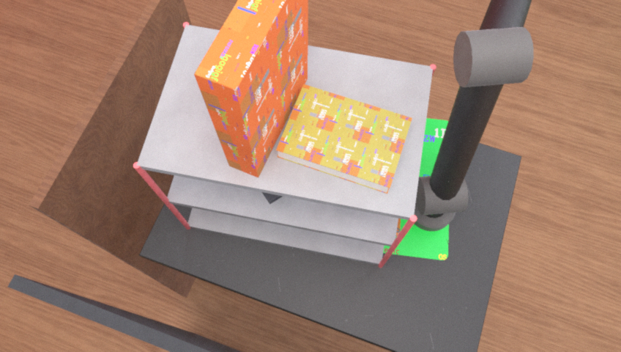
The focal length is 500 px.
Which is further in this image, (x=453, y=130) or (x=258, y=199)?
(x=258, y=199)

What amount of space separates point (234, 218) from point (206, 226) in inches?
2.61

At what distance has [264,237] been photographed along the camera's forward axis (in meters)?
1.16

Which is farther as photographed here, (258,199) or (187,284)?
(187,284)

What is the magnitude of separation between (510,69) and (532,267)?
61.62 inches

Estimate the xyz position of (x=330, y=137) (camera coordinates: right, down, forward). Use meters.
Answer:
(0.033, -0.062, 0.811)

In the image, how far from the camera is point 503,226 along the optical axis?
1.19 m

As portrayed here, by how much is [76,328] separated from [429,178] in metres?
1.60

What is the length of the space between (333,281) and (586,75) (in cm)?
194.1

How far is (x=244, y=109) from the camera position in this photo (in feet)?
2.01

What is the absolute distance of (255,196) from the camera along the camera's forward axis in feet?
3.28

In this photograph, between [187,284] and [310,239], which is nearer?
[310,239]

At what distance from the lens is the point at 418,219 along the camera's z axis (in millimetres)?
1154

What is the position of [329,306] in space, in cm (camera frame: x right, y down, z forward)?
(4.2, 29.0, 111.7)

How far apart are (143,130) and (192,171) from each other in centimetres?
44.4

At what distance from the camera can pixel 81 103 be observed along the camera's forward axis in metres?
2.34

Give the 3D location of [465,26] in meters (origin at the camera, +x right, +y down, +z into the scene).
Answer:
(0.776, -0.747, 2.509)

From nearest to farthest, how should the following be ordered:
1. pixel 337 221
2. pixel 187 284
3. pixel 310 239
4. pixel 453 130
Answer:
pixel 453 130, pixel 337 221, pixel 310 239, pixel 187 284

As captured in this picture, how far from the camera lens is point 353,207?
2.637 feet

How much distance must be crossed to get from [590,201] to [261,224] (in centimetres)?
167.4

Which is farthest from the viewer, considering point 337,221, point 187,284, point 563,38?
point 563,38

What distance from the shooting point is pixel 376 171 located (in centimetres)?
79.0

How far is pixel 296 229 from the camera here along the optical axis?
1165 millimetres
